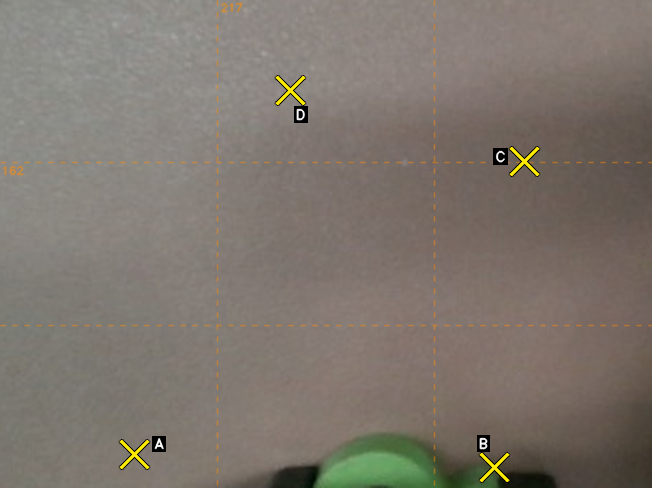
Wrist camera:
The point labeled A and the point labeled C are 9 cm apart.
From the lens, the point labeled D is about 15 cm away.
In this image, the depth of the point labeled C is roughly 14 cm.
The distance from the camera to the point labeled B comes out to 15 cm.
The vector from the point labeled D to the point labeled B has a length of 8 cm.
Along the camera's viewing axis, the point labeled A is 17 cm out.
